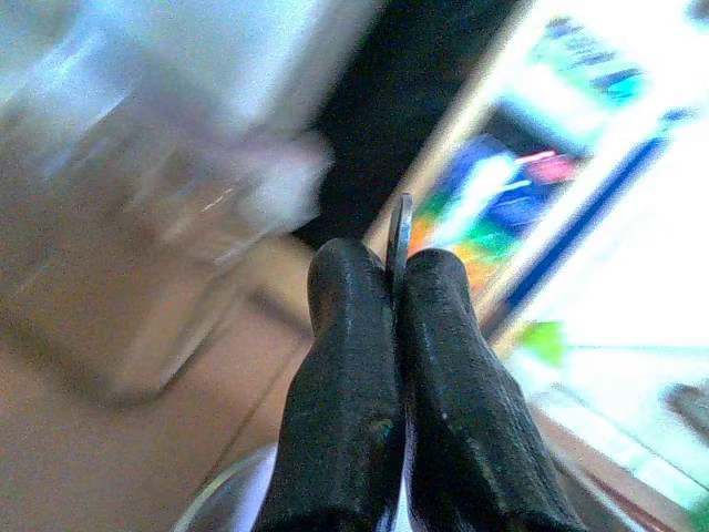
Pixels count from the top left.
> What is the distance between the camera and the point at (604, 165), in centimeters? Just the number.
27.4
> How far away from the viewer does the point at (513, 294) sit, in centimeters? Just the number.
30.7
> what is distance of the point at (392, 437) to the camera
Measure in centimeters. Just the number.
5.7
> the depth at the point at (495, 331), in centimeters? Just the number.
32.0
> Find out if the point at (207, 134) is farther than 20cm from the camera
no
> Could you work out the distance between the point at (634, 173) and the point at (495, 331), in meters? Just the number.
0.135
